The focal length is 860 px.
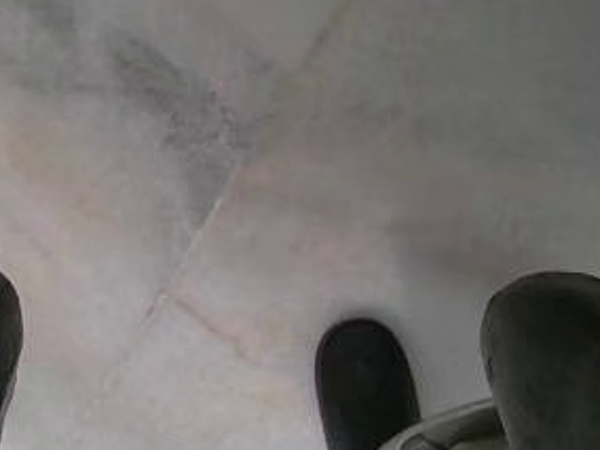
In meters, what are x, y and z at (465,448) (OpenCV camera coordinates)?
(0.053, 0.072, 0.283)

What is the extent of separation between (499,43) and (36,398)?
424mm

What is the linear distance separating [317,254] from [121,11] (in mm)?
229

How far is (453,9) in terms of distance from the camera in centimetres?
64.2

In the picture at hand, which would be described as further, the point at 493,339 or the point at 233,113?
the point at 233,113

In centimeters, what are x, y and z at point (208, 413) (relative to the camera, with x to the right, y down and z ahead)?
(-6.8, 13.8, 62.3)

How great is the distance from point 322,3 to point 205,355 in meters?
0.269

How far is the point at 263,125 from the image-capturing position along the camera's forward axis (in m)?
0.632

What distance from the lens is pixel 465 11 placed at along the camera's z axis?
0.642 metres

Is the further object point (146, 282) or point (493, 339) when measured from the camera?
point (146, 282)

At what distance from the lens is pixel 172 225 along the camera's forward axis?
62.7 centimetres

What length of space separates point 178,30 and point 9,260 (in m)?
0.211

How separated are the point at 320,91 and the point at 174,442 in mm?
277

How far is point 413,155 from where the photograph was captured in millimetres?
637

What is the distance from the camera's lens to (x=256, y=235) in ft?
2.065

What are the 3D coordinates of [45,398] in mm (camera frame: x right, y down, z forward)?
(-189, 129, 618)

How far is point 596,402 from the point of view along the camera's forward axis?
3.18 inches

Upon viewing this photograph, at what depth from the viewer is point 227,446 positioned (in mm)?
623

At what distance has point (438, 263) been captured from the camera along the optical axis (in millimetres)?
635

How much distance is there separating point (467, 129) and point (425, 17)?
3.38 inches
